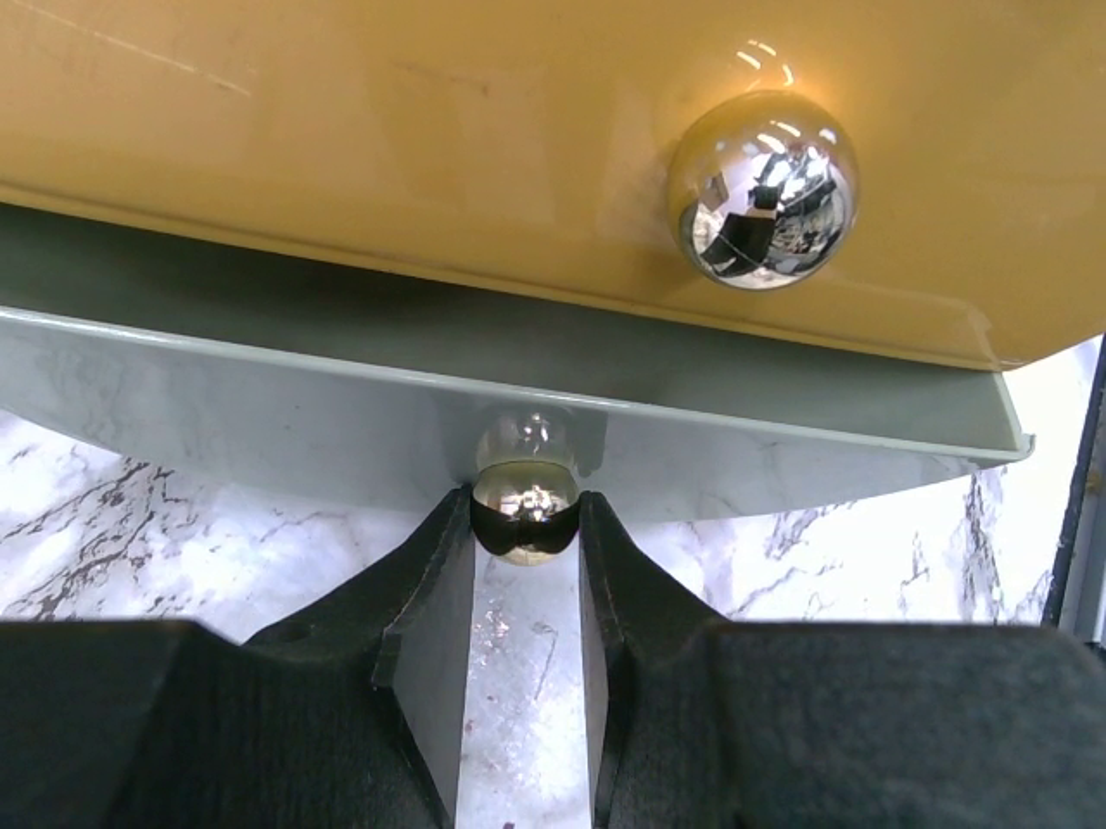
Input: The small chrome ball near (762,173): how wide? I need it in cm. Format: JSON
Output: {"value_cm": 2.1}
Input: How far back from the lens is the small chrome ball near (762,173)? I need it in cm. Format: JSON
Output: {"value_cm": 7.6}
